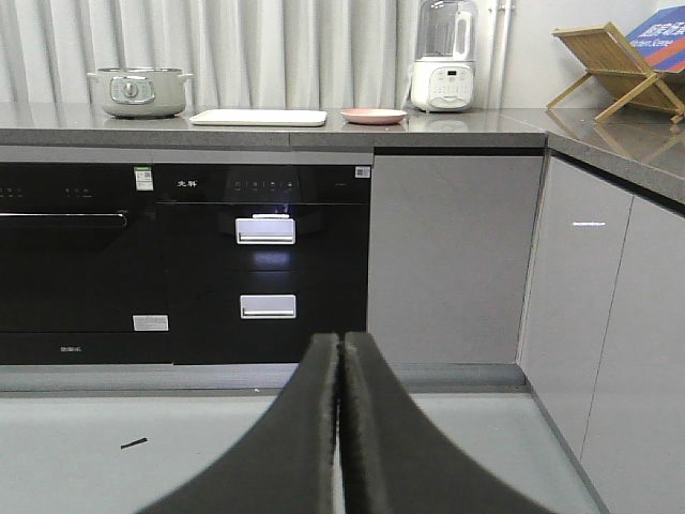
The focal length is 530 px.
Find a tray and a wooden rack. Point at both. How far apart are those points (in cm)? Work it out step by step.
Tray: at (258, 116), depth: about 161.1 cm
Wooden rack: at (615, 69), depth: about 168.2 cm
Difference across the image: about 112.7 cm
Depth difference = 168.2 - 161.1 = 7.1 cm
Total distance = sqrt(difference across the image^2 + depth difference^2) = sqrt(112.7^2 + 7.1^2) = 112.9 cm
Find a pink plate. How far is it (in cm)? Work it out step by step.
Pixel: (374, 116)
Opposite edges: (343, 116), (406, 116)
Apparent size = 406 - 343 = 63 px
Real size: about 18.4 cm
Distance = focal length * real size / apparent size = 530 * 18.4 / 63 = 154.8 cm
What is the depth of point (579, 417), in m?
1.241
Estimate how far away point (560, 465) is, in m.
1.384
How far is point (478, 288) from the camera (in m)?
1.574
